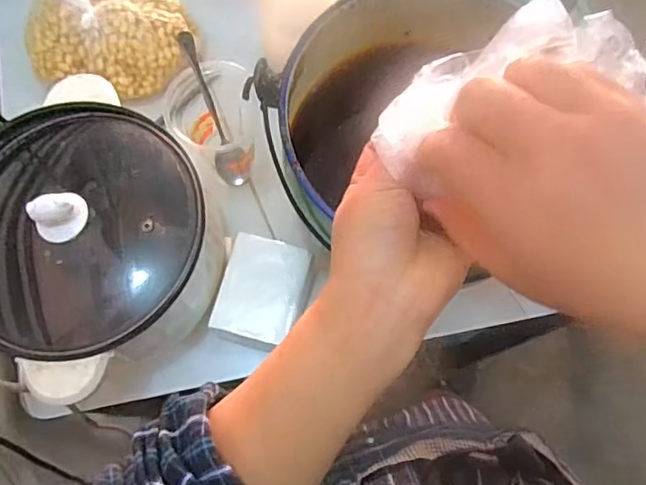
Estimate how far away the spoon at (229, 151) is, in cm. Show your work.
Edges: (191, 33), (237, 187)
Physical size across the line of sight ≈ 16.2 cm
Size in the image = √((237 − 191)² + (187 − 33)²) = 161 px
Focal length ≈ 560 px
Depth = focal length × physical size / size in the image = 560 × 16.2 / 161 = 56.3 cm
